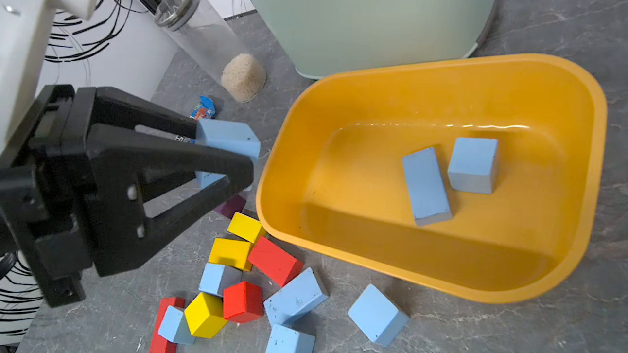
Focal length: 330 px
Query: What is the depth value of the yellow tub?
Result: The distance between the lens and the yellow tub is 34.2cm.
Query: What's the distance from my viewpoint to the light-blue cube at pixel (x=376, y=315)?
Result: In this image, the depth of the light-blue cube at pixel (x=376, y=315) is roughly 24.5cm.
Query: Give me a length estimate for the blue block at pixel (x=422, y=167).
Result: In the real world, the longest dimension of the blue block at pixel (x=422, y=167) is about 6.2cm.
